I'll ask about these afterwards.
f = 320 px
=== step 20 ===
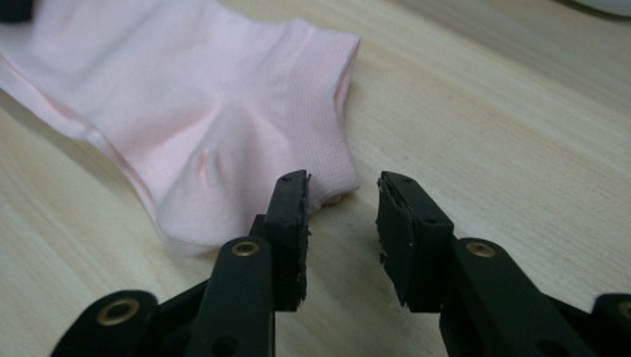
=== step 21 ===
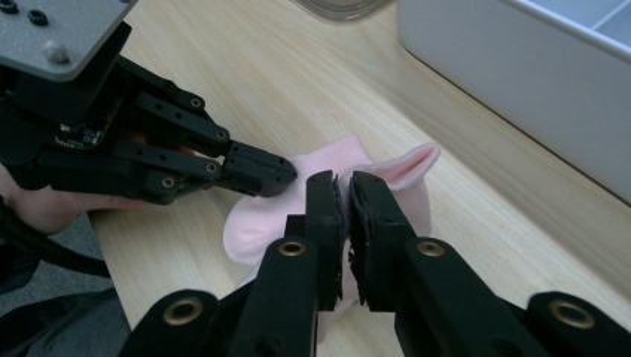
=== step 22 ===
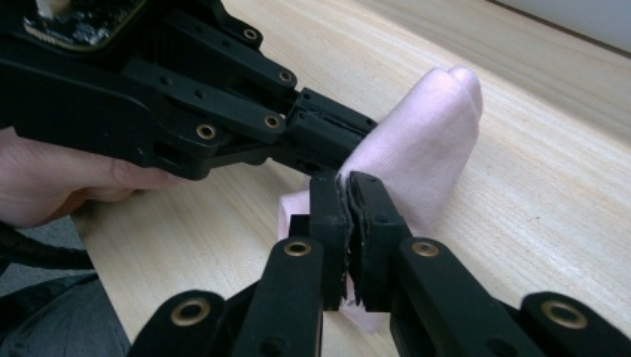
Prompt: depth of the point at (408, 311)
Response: 2.6 inches

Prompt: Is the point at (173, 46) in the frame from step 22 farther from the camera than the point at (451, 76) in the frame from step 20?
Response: No

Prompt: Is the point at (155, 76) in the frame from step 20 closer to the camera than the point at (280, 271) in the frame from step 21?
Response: No

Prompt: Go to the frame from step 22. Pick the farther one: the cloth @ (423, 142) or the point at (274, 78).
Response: The point at (274, 78)

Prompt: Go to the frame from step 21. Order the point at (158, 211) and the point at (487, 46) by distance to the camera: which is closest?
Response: The point at (487, 46)

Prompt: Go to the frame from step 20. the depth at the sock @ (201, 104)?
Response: 4.6 inches

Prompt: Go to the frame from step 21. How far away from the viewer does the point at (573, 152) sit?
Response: 6.9 inches

